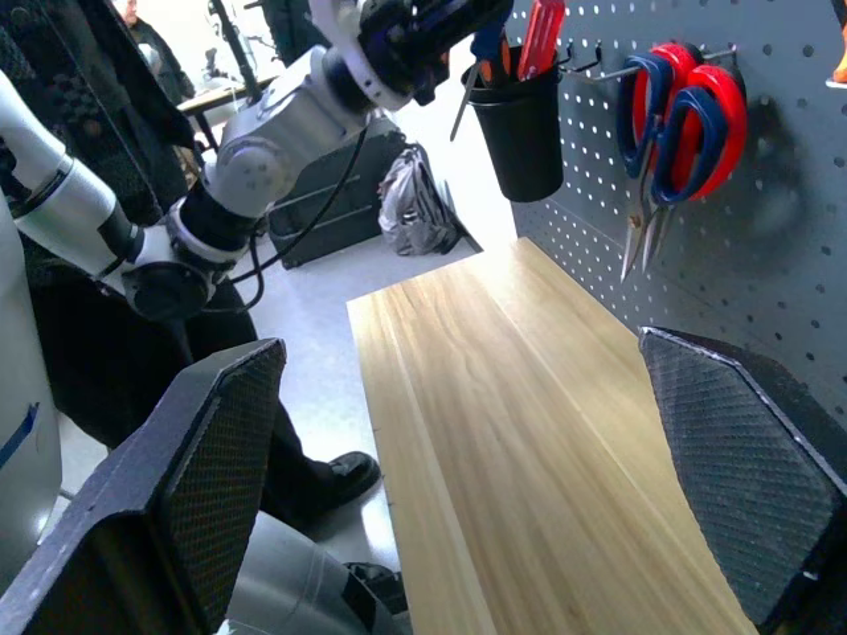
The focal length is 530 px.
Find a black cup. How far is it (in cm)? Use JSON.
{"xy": [519, 111], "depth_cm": 39.8}
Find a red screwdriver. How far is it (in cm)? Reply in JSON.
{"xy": [534, 56], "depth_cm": 36.9}
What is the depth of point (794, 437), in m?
0.063
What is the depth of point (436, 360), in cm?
58.3
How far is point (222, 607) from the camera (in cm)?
7.3
